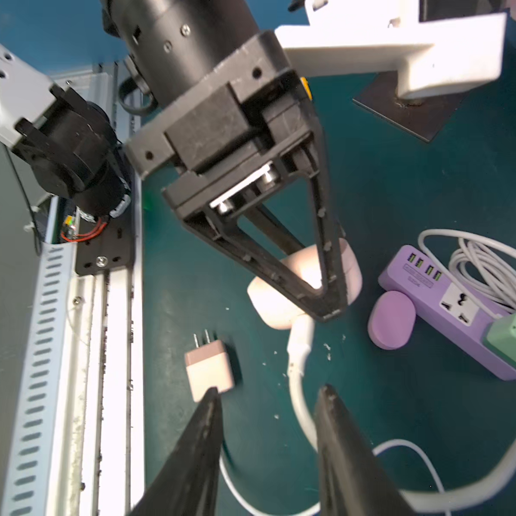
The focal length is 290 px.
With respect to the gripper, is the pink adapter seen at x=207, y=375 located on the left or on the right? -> Left.
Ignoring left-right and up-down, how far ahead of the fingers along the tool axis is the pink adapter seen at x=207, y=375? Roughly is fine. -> Around 15 centimeters to go.
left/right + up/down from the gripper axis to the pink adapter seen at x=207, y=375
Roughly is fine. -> Move 6 centimeters to the left and 16 centimeters down.
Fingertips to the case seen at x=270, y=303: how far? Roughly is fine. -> Distance is 6 centimeters.
